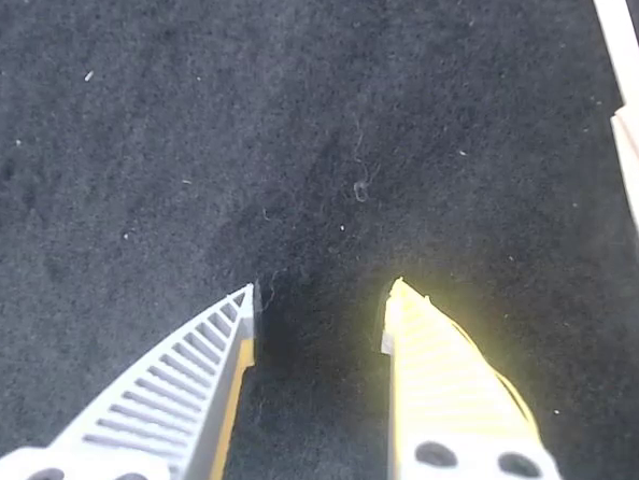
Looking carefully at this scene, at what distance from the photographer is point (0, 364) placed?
0.145 metres

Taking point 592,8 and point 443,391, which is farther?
point 592,8

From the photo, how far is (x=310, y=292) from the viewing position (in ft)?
0.468

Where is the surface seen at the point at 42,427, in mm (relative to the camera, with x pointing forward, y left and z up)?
(143, 81, -55)

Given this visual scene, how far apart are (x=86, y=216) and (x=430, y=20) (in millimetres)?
121

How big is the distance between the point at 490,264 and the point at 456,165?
30mm

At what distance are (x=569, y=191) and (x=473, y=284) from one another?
0.123 ft

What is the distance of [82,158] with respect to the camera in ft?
0.506

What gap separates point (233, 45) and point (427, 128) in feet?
0.216

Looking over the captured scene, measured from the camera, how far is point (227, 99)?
151mm

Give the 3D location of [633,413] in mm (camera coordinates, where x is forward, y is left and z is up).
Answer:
(130, -84, -46)

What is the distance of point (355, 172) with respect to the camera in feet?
0.472

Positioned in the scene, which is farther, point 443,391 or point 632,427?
point 632,427

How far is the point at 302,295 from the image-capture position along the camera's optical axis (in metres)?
0.143

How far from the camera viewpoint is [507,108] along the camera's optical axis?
141 mm

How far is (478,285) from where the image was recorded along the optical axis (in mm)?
137

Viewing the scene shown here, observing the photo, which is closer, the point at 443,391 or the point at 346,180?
the point at 443,391

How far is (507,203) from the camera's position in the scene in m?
0.138

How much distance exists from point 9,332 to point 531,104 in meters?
0.170

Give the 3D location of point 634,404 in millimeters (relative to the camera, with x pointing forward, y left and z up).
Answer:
(130, -84, -44)

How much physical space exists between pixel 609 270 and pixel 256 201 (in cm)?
10.2
